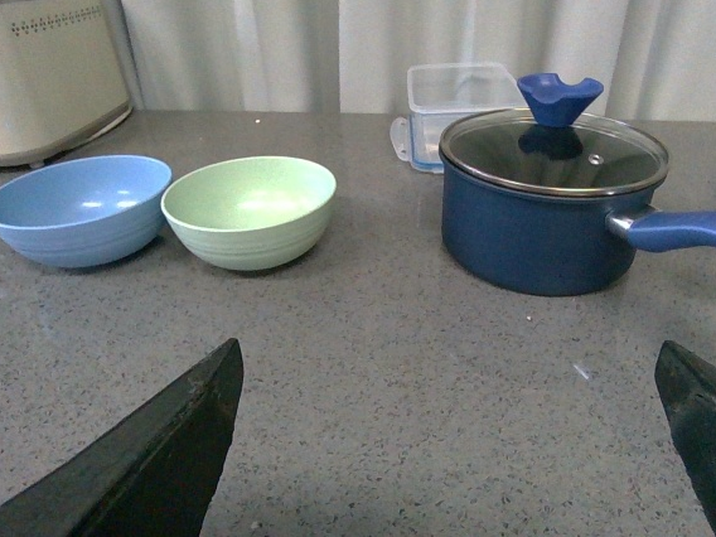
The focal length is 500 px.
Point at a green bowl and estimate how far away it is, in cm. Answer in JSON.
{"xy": [251, 212], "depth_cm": 44.8}
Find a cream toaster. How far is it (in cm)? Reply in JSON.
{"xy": [63, 95], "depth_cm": 59.0}
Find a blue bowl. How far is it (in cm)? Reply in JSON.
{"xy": [77, 231], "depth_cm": 35.2}
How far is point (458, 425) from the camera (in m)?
0.266
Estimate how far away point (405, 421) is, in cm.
26.9
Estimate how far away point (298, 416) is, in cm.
27.2
